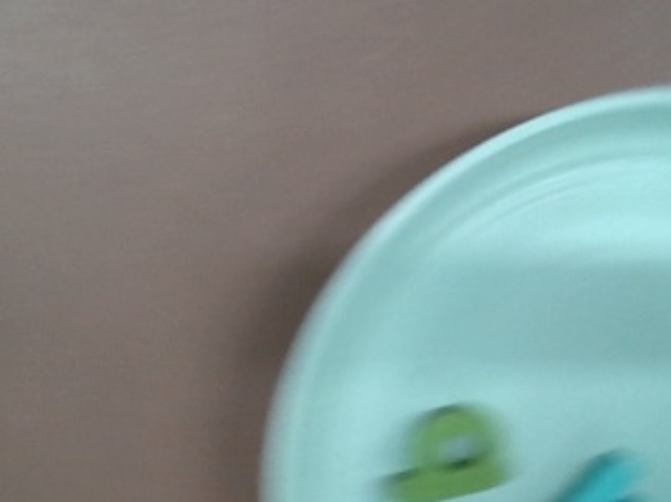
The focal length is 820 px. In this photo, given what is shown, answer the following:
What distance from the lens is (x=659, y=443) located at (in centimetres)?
22.0

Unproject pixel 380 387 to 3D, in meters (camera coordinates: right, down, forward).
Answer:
(0.012, 0.036, 0.211)

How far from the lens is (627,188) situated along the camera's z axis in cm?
20.8

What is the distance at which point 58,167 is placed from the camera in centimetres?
21.7

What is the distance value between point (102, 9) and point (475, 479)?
15.4cm

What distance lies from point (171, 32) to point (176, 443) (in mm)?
108

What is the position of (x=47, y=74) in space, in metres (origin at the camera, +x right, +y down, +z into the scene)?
(-0.071, -0.043, 0.214)

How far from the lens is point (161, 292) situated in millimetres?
220

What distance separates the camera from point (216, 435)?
0.736 feet

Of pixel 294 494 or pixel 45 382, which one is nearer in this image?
pixel 294 494

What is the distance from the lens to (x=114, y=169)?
0.217m

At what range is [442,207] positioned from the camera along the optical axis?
0.642 ft

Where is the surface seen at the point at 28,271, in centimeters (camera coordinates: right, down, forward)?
(-7.9, 0.6, 22.0)

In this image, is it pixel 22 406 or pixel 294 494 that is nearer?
pixel 294 494

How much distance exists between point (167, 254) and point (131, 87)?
0.139 feet

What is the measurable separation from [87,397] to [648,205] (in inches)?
6.22

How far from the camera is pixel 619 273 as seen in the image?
8.43 inches

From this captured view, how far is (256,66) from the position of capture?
0.701ft

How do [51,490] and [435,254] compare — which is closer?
[435,254]

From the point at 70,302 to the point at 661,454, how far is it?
167 mm

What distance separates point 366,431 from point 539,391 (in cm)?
4.9
